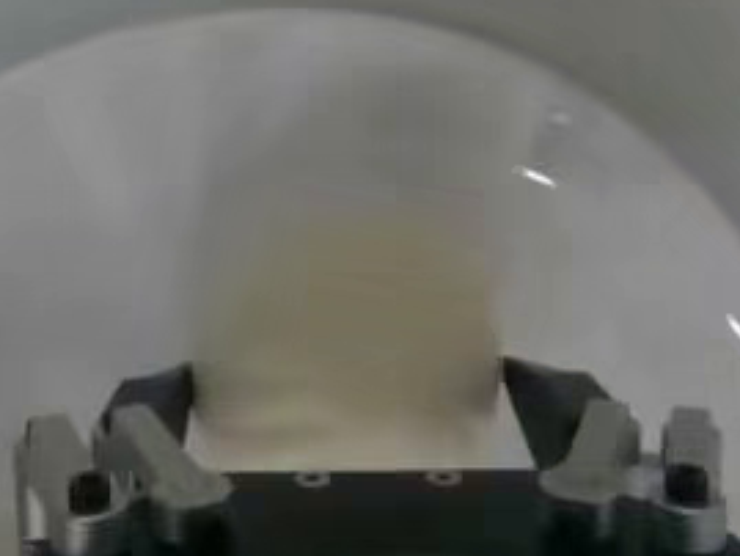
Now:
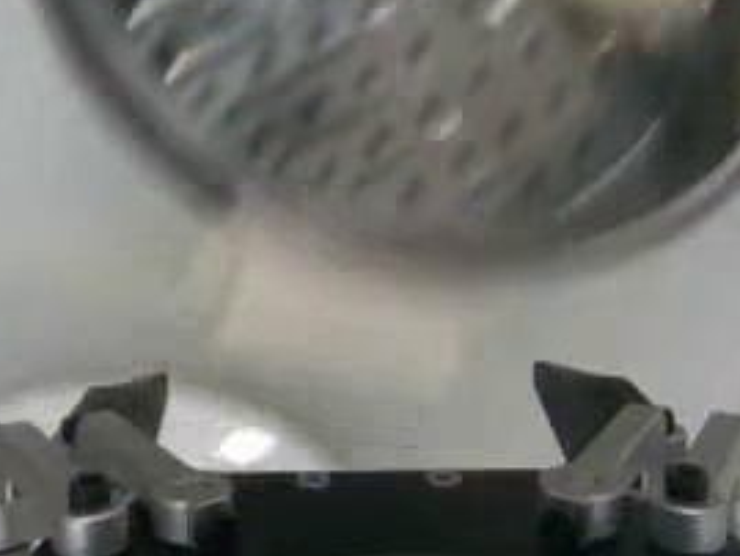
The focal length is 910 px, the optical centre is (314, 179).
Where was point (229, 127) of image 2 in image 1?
out of view
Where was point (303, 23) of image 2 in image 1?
out of view
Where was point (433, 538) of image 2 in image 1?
on the gripper
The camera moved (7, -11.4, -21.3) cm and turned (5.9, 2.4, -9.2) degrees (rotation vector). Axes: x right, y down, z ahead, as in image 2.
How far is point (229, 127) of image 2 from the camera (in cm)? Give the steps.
Match in image 1: out of view, so can't triangulate
Depth ≈ 32.9 cm
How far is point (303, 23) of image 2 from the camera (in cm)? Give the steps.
Match in image 1: out of view, so can't triangulate
Depth ≈ 33.9 cm
